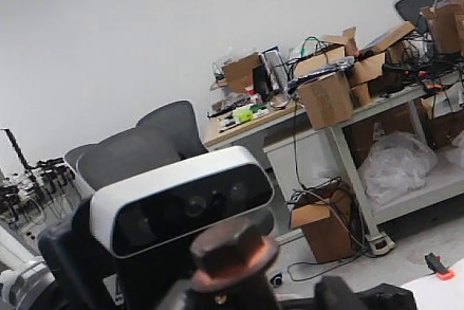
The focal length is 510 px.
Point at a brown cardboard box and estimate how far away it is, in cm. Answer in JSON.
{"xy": [325, 96], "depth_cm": 211.4}
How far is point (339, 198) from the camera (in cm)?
255.2
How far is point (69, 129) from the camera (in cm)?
372.1
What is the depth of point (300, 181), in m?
2.78
